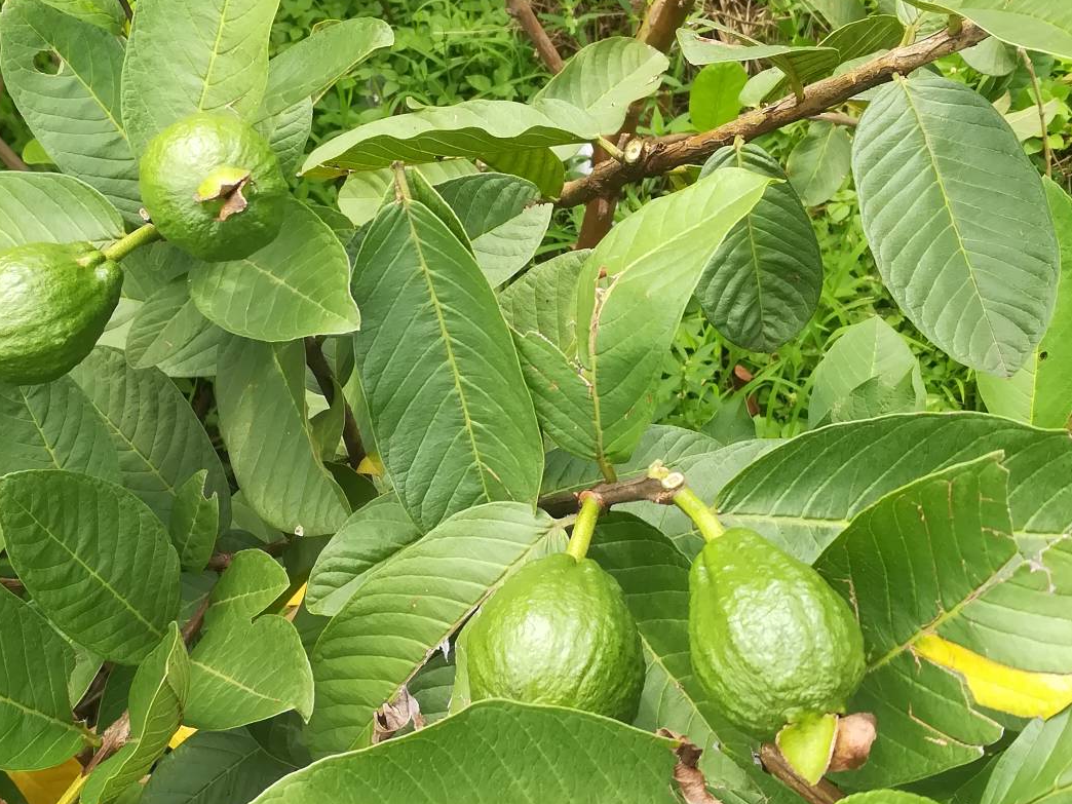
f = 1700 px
depth to the yellow leaf at (x=1007, y=680) = 375mm.
the green guava fruit at (x=767, y=637) distance from lens = 359mm.
the spot at pixel (x=923, y=245) compared to the spot at pixel (x=337, y=665), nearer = The spot at pixel (x=337, y=665).
